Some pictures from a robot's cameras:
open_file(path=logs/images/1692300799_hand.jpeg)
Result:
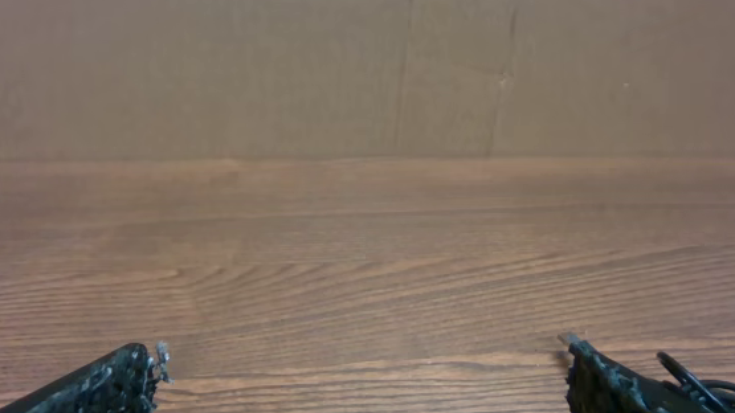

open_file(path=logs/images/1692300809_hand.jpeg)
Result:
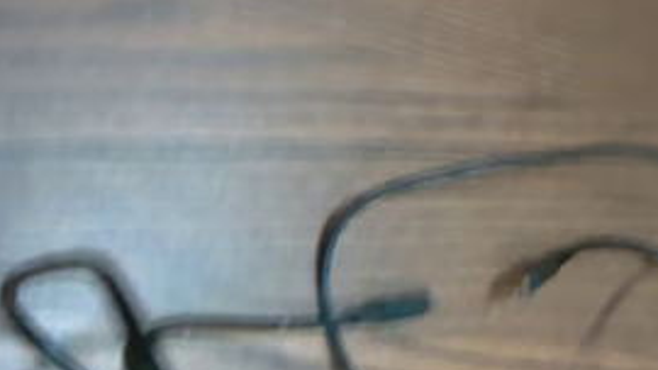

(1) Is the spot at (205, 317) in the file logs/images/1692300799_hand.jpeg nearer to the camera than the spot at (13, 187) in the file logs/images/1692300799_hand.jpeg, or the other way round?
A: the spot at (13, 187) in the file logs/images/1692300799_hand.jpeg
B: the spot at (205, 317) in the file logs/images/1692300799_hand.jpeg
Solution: B: the spot at (205, 317) in the file logs/images/1692300799_hand.jpeg
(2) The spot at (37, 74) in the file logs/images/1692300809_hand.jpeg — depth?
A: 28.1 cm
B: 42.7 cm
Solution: A: 28.1 cm
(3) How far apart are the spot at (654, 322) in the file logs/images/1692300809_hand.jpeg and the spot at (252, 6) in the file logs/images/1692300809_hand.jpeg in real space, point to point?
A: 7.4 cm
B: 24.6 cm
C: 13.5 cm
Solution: B: 24.6 cm
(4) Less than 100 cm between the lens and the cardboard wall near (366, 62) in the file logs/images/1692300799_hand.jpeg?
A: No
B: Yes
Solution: B: Yes
